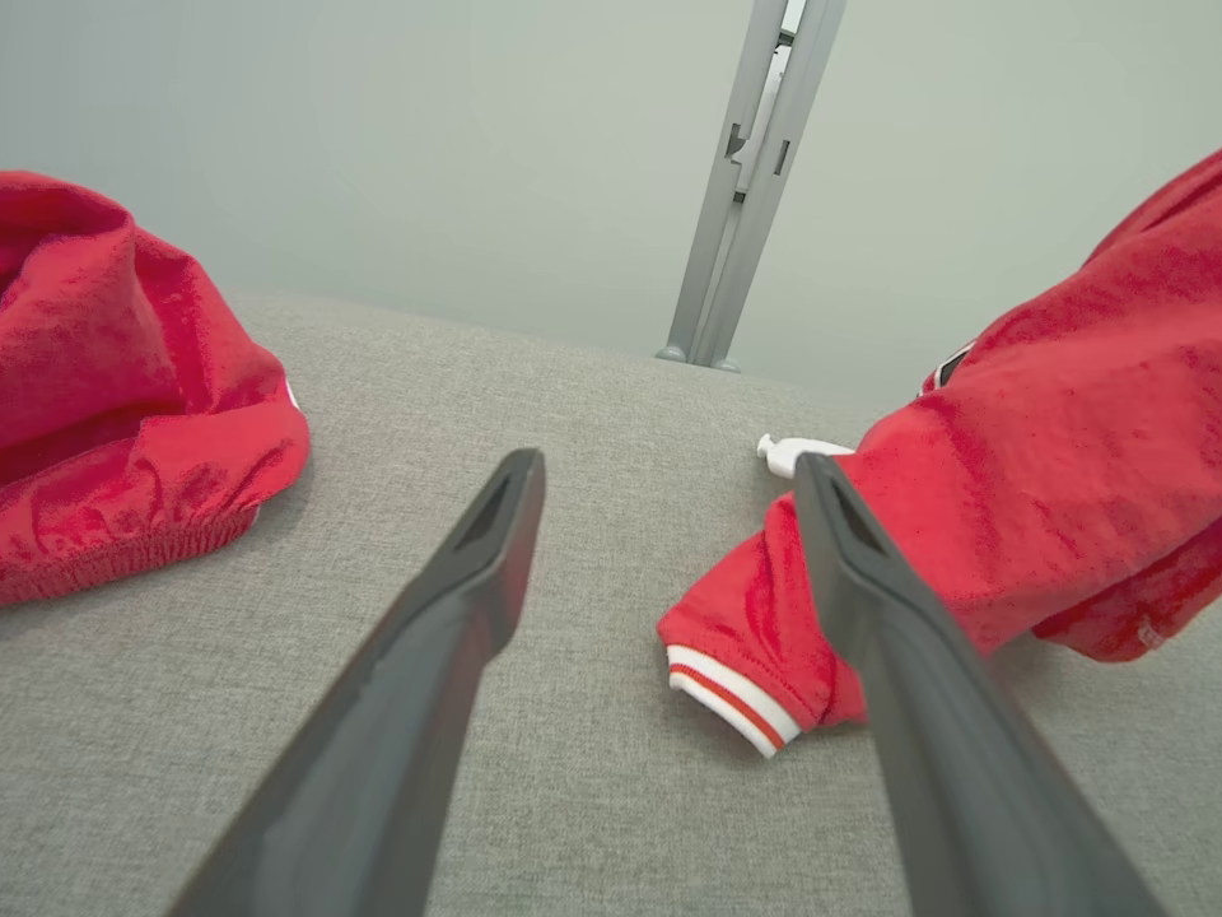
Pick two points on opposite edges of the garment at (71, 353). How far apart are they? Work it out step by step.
True size ≈ 12.6 cm
Edges: (71, 186), (71, 590)
Size in the image = 590 - 186 = 404 px
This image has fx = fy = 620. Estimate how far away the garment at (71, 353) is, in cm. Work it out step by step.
Distance = focal length * true size / size in the image = 620 * 12.6 / 404 = 19.3 cm
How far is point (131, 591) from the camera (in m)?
0.203
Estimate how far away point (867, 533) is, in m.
0.086
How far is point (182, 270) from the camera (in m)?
0.244
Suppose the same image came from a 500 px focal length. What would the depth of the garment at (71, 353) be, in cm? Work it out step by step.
Distance = focal length * true size / size in the image = 500 * 12.6 / 404 = 15.6 cm
